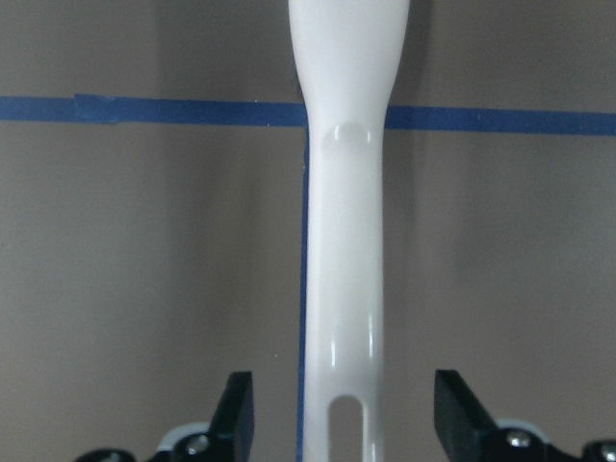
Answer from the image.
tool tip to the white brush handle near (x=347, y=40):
12 cm
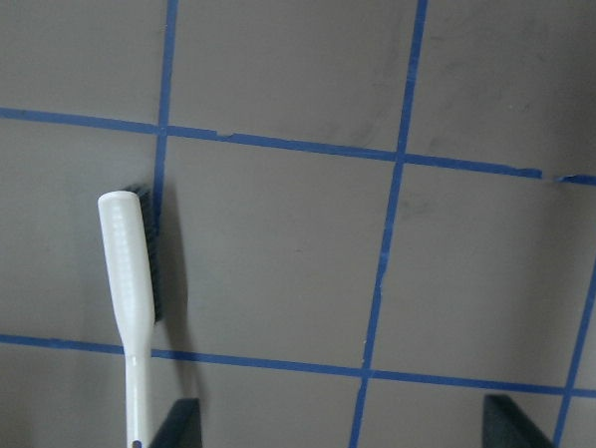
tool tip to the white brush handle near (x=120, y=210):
33 cm
